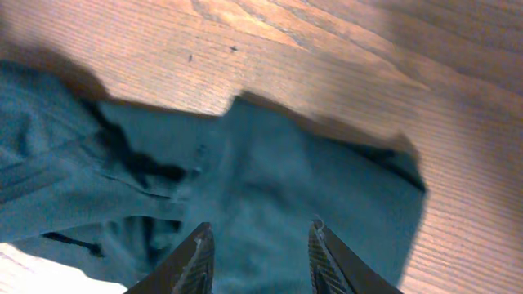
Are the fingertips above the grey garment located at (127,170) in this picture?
no
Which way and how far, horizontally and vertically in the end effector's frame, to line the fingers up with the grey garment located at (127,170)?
left 10.3 cm / down 3.2 cm
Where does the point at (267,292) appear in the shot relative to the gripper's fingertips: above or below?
below
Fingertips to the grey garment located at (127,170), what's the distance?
roughly 15.2 cm
